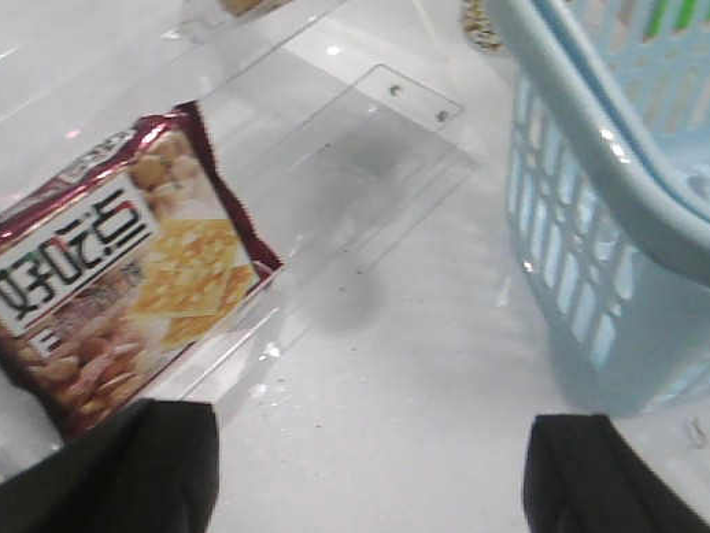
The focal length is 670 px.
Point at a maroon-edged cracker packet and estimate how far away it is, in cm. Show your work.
Pixel: (119, 263)
Edge pixels: (50, 181), (174, 357)
Apparent size = √((174 - 50)² + (357 - 181)²) = 215 px
Actual size ≈ 10.9 cm
Depth = focal length × actual size / apparent size = 670 × 10.9 / 215 = 34.0 cm
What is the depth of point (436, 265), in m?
0.429
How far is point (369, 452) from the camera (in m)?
0.360
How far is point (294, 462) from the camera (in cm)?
35.8
